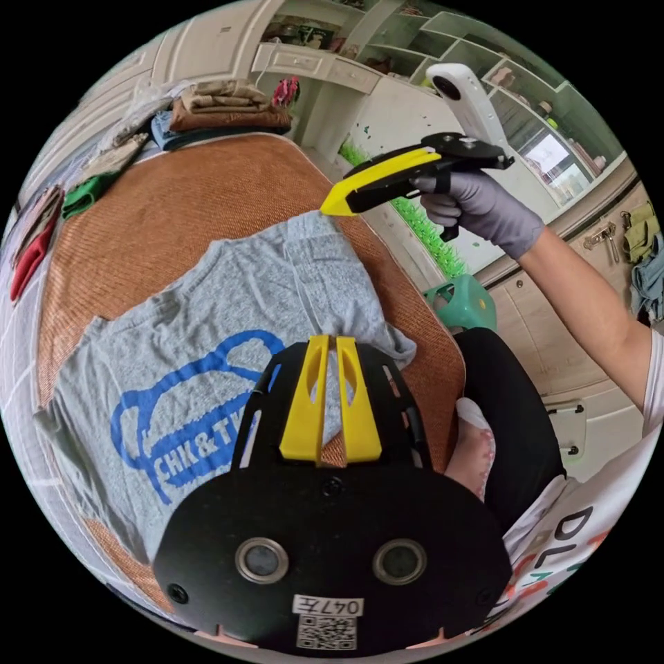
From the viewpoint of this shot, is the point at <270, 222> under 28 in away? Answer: Yes.
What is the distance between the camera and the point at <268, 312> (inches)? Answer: 14.9 in.
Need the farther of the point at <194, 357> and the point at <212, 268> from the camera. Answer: The point at <212, 268>.
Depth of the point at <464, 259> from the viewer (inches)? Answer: 63.1 in.
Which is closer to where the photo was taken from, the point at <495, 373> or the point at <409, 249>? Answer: The point at <495, 373>.
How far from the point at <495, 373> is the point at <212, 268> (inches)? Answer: 30.6 in.
